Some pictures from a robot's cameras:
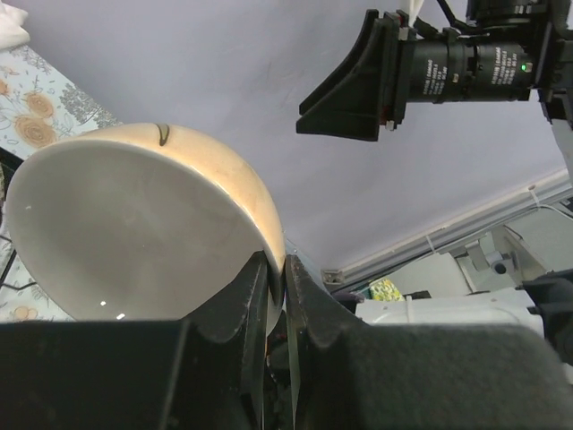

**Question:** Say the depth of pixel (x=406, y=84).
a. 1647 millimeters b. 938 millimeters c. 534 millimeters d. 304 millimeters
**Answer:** d

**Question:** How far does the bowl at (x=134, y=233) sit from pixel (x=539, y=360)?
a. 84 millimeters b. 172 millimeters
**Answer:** b

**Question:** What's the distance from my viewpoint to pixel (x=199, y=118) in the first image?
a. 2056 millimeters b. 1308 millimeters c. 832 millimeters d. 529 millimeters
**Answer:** d

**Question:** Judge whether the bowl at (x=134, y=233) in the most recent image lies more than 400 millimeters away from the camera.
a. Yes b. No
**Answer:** b

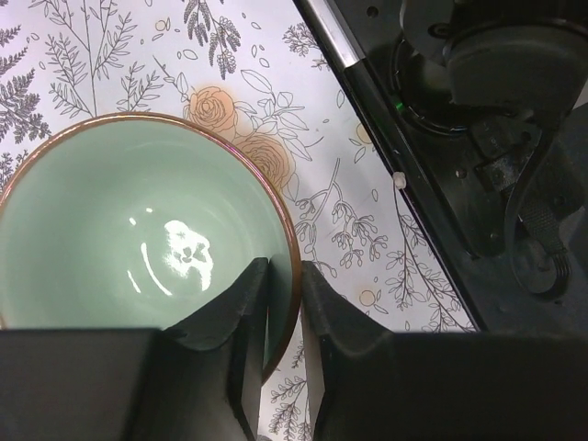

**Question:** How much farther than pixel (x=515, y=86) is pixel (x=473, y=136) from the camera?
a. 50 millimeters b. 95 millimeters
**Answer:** b

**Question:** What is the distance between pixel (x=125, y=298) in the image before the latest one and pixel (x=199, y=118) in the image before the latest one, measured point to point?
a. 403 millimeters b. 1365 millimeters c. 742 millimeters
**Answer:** a

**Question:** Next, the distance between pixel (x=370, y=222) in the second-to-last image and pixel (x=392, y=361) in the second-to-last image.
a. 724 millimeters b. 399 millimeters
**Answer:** a

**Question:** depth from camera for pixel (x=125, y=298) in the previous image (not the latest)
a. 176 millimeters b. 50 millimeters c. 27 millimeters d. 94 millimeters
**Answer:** a

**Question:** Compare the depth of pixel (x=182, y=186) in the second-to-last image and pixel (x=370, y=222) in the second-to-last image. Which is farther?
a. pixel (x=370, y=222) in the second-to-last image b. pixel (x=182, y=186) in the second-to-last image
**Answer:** a

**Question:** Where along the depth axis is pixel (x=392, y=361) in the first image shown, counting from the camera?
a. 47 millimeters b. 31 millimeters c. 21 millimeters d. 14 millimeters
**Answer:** b

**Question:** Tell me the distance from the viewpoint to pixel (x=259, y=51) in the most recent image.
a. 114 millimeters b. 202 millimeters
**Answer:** b

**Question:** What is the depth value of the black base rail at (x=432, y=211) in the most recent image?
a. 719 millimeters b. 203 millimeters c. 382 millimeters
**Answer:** b

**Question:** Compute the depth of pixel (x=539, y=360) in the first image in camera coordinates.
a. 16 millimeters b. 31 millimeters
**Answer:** b

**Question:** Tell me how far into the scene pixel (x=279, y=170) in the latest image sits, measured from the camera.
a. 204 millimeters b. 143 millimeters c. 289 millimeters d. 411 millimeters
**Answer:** a

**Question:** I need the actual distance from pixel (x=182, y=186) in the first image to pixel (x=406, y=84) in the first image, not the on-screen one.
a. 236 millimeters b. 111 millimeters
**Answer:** a

